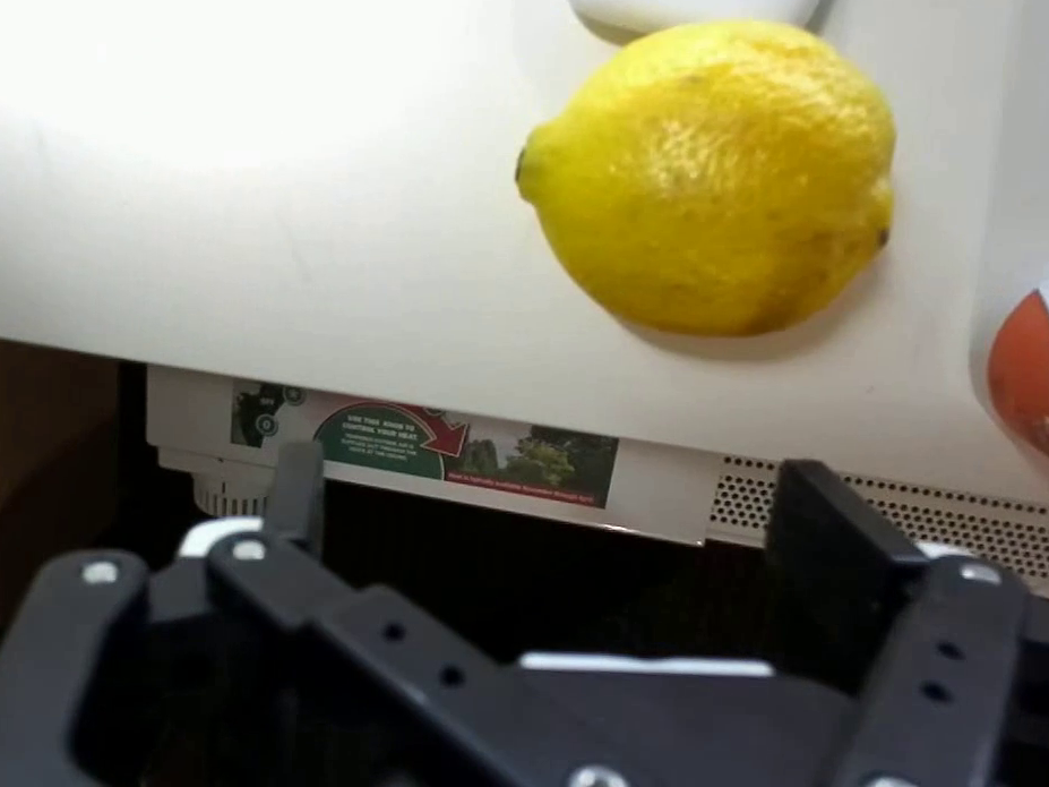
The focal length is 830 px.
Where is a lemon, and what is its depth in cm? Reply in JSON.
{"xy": [711, 182], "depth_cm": 16.0}
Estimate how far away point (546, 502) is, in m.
0.431
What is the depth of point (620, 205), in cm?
16.8
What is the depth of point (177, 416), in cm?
45.5
